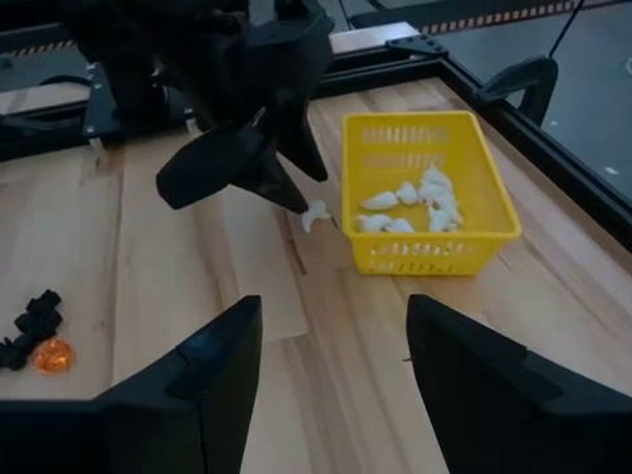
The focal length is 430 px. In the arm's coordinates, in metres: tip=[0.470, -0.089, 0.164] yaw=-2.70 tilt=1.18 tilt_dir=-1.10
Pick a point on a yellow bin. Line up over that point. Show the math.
Yellow bin: pixel (395, 142)
Where the gripper would land: below the picture
Offset right in the picture ≈ 0.074 m
Offset up in the picture ≈ 0.275 m
Picture right, in the arm's axes = (cos(yaw), sin(yaw)) = (cos(-2.70), sin(-2.70)) = (-0.904, -0.427)
Picture up, in the arm's axes = (-sin(yaw), cos(yaw)) = (0.427, -0.904)
Move = offset right × picture right + offset up × picture up = 0.074 × (-0.904, -0.427) + 0.275 × (0.427, -0.904) = (0.051, -0.280) m
Target = tip + move = (0.470, -0.089) + (0.051, -0.280) = (0.521, -0.369) m
Distance to move = √(0.051² + (-0.280)²) = 0.285 m
Lined up to begin with (within 0.02 m)? 0.285 ≥ 0.02, so no
